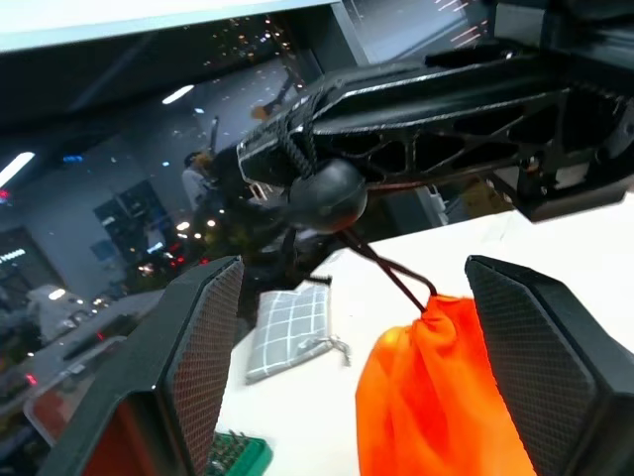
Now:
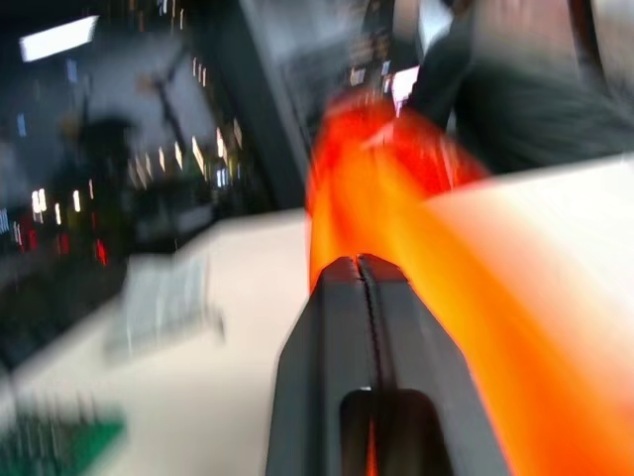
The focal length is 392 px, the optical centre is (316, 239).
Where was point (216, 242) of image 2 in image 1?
[335, 263]
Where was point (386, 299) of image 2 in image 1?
on the gripper
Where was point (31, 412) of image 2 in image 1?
hidden
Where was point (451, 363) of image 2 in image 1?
on the gripper
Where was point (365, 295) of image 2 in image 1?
on the gripper
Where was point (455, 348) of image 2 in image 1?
on the gripper
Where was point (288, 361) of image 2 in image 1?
on the gripper
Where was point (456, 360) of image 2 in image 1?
on the gripper
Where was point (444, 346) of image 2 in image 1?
on the gripper
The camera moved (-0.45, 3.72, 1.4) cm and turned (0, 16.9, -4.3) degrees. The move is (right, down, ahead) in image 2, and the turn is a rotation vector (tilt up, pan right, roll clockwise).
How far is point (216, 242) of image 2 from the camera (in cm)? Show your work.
Same point in image 1: (335, 263)
Lens distortion: small
Corrected for the turn = (335, 263) rotated by (0, -16.9, 4.3) degrees = (216, 261)
Shift in y = 261 - 242 = 19 px
Pixels from centre = 261 - 239 = 22 px
Depth = (focal length * move down - pixels from centre * move ahead) / shift = (392 * 3.72 - 22 * 1.4) / 19 = (1458.24 - 30.8) / 19 = 1427.44 / 19 = 75.1 cm
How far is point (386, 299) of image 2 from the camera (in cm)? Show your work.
Same point in image 1: it moves with the camera, so can't triangulate
Estimated depth ≈ 7.0 cm
